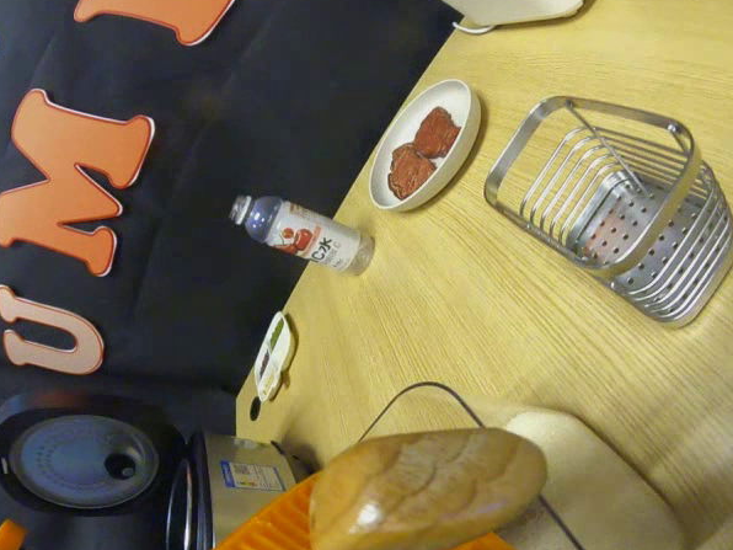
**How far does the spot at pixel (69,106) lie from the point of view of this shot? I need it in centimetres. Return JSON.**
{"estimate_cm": 50.5}

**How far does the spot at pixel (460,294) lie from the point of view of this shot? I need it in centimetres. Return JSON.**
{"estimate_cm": 36.5}

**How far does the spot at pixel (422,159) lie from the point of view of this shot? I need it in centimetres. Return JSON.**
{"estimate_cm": 48.5}

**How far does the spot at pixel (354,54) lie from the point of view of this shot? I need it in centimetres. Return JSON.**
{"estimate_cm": 60.4}

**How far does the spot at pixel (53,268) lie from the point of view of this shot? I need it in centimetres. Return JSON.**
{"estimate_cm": 64.5}

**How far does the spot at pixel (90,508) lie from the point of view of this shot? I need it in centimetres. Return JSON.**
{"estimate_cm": 34.3}

